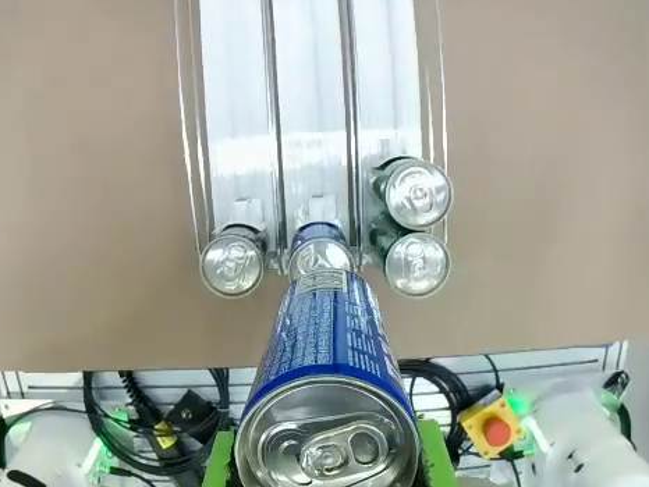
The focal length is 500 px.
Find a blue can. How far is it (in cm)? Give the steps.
Location: (319, 246)
Opposite edges: (289, 253), (347, 244)
Apparent size = √((347 − 289)² + (253 − 244)²) = 59 px
True size ≈ 4.6 cm
Depth = focal length × true size / apparent size = 500 × 4.6 / 59 = 39.0 cm
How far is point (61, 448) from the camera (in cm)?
69.3
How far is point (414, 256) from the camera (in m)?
0.376
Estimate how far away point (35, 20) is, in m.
0.439
